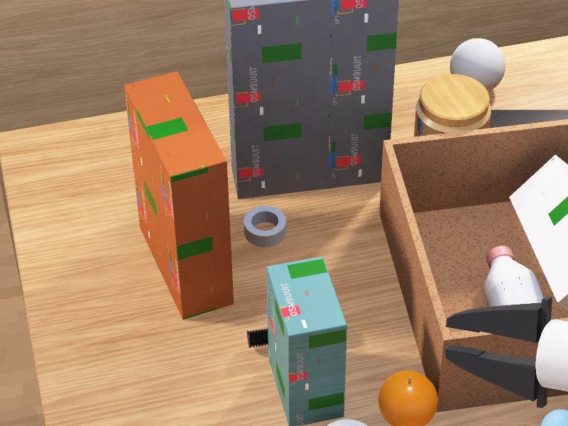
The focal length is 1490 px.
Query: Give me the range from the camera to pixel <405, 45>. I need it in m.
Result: 2.19
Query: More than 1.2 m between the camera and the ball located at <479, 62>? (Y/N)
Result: Y
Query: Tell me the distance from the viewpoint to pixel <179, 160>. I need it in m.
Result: 1.54
